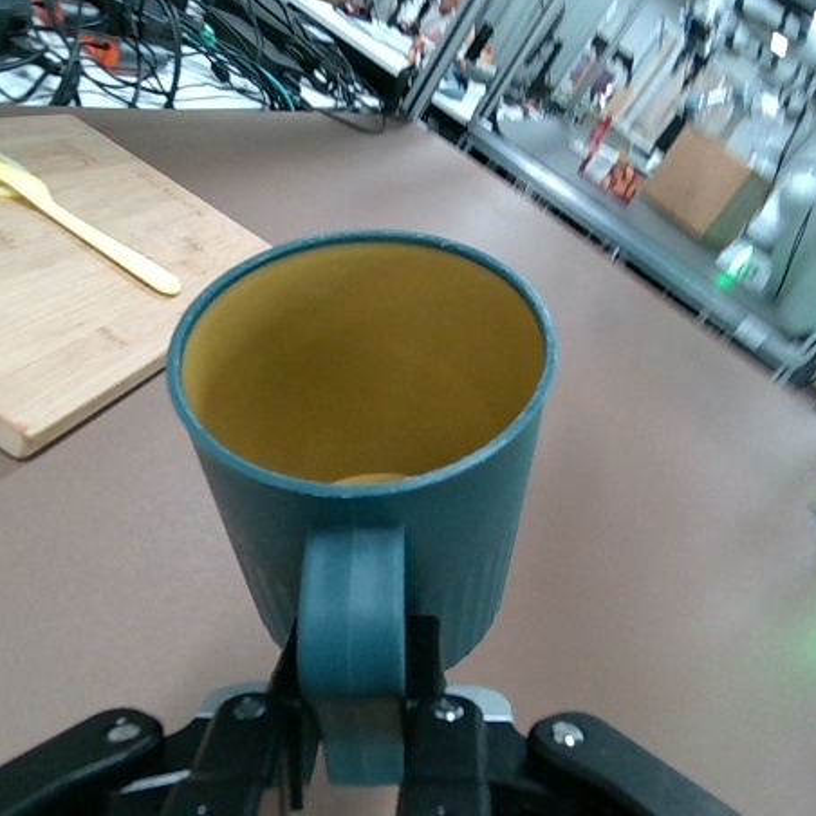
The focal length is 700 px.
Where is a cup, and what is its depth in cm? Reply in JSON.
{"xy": [360, 374], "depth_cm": 19.6}
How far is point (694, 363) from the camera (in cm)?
112.7
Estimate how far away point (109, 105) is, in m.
0.688
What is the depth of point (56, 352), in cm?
36.1
